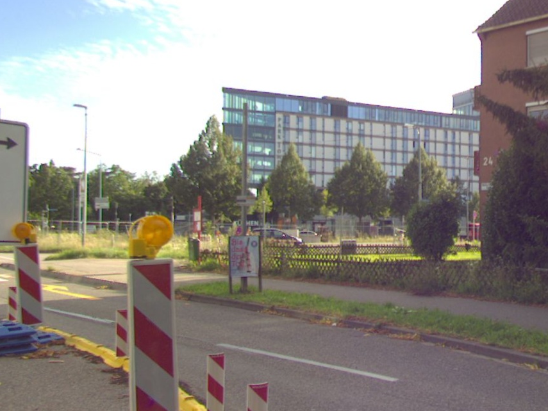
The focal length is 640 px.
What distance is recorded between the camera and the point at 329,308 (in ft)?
36.3

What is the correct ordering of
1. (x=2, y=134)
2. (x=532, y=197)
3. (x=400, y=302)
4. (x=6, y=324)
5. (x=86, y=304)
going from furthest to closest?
(x=532, y=197)
(x=86, y=304)
(x=400, y=302)
(x=6, y=324)
(x=2, y=134)

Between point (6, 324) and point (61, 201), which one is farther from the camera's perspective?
point (6, 324)

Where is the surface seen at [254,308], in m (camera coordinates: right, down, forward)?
(-0.33, 1.87, 12.27)

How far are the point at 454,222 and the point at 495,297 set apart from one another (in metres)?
11.0

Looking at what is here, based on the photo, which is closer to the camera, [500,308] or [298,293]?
[500,308]

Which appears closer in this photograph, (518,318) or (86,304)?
(518,318)

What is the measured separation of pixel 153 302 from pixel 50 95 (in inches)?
231

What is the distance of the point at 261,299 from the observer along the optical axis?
42.6 feet

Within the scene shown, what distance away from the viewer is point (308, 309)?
1131 cm

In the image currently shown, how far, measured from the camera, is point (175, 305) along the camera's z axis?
44.2 ft

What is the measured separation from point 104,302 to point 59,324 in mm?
3414

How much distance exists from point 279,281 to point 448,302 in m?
6.65

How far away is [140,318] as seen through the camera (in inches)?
444

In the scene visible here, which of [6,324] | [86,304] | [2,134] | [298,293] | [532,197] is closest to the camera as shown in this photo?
[2,134]

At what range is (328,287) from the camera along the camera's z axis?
1540 cm

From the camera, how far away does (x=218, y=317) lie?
37.0ft

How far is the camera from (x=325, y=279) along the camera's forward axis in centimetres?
1654

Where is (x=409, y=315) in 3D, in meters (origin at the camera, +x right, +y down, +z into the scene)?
(2.13, 1.68, 9.86)

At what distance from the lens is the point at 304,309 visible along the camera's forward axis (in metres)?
11.3

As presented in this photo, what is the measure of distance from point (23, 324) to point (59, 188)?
270cm

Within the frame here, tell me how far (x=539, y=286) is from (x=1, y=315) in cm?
956

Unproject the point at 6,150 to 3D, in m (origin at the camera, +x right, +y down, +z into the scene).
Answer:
(-3.41, -0.70, 9.23)
